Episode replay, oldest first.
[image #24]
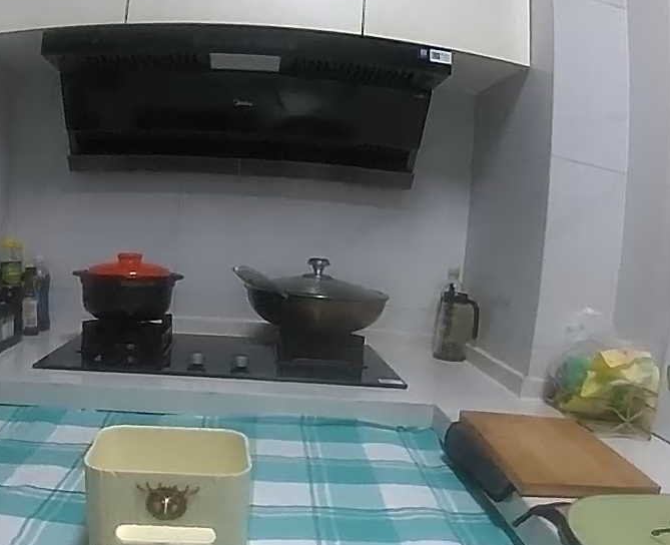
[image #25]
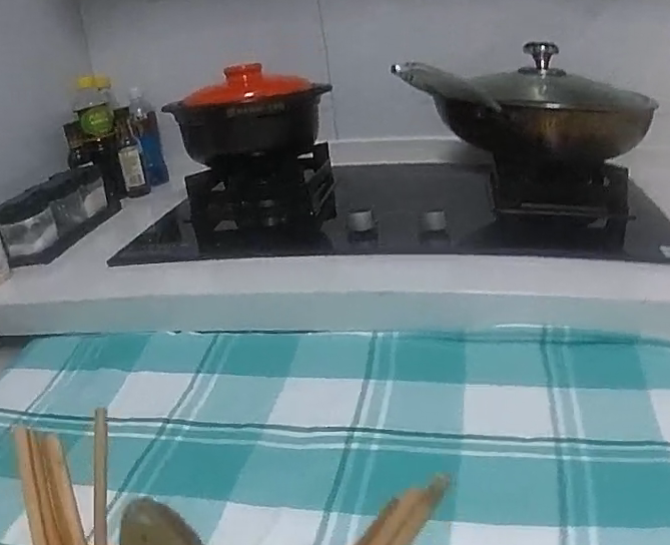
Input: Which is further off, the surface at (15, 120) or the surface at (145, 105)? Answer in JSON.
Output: {"estimate": "surface at (145, 105)"}
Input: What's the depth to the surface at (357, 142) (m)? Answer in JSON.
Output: {"estimate_m": 1.16}
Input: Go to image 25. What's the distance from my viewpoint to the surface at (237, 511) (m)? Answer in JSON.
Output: {"estimate_m": 0.43}
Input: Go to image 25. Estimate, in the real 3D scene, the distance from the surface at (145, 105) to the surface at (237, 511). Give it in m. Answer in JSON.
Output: {"estimate_m": 0.94}
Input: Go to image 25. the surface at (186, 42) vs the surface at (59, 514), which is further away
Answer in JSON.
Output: {"estimate": "surface at (186, 42)"}
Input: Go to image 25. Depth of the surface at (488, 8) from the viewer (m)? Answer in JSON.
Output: {"estimate_m": 1.02}
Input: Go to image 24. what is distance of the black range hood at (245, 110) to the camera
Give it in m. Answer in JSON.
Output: {"estimate_m": 1.46}
